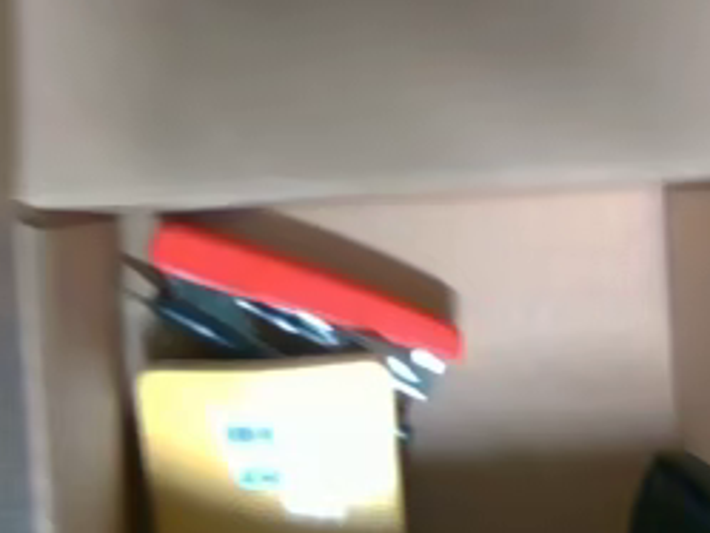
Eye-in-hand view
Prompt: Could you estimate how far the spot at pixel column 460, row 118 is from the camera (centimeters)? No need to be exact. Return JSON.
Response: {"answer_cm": 21}

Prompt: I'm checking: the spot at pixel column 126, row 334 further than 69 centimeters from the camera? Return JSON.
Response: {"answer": false}

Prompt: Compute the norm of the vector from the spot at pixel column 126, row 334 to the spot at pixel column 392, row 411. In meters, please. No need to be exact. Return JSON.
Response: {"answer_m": 0.09}

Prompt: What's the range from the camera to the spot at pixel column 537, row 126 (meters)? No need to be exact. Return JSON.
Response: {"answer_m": 0.22}

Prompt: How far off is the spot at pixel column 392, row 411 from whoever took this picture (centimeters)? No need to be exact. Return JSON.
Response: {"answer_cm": 29}

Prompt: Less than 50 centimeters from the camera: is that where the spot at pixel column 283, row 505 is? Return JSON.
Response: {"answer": true}

